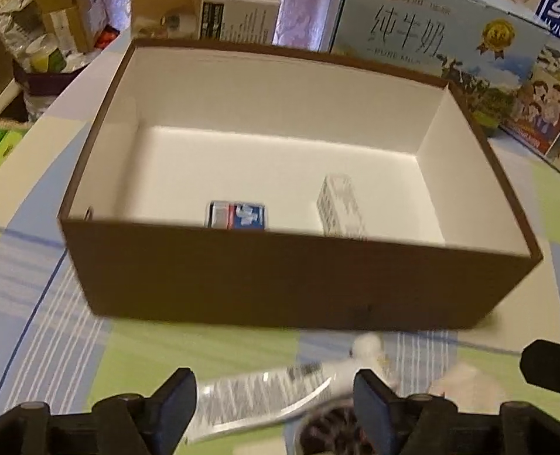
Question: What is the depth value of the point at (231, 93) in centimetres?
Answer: Looks like 45 cm.

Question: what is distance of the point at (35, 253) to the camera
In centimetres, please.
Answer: Roughly 35 cm.

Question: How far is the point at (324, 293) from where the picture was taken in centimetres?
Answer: The point at (324, 293) sits about 31 cm away.

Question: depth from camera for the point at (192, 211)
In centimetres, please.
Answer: Estimated at 41 cm.

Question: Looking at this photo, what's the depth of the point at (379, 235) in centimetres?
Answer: 44 cm, roughly.

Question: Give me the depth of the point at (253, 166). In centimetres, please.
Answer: Roughly 47 cm.

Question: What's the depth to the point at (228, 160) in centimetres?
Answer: I'd say 47 cm.

